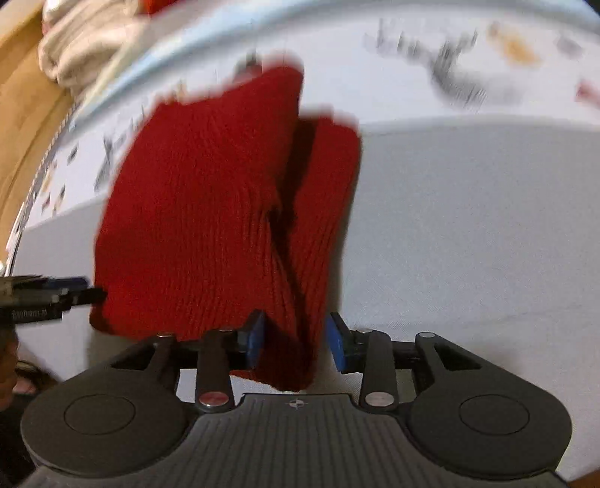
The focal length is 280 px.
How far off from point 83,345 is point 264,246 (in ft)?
1.186

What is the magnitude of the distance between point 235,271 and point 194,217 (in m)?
0.057

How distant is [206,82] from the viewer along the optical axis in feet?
1.448

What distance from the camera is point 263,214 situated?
182mm

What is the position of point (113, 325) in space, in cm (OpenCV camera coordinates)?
(-17.8, 7.1, 22.4)

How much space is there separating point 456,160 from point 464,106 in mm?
87

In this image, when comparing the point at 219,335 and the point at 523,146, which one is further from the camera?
the point at 523,146

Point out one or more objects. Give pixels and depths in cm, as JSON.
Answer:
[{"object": "folded red knit garment", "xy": [210, 210], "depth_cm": 19.4}, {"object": "grey worktop", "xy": [469, 225], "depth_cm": 20.4}]

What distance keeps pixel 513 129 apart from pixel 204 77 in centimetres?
52.0

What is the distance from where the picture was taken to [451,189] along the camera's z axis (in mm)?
220

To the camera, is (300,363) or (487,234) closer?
(300,363)

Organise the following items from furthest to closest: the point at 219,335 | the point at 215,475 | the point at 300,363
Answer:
the point at 300,363 > the point at 219,335 > the point at 215,475

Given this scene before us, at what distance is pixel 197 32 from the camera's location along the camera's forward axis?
0.548 m

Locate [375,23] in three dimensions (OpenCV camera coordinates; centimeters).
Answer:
(13.6, -39.8, 35.5)

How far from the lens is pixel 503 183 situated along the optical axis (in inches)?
8.01

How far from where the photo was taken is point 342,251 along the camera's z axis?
235 mm

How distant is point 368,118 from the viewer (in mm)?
278

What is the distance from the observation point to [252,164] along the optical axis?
0.192m
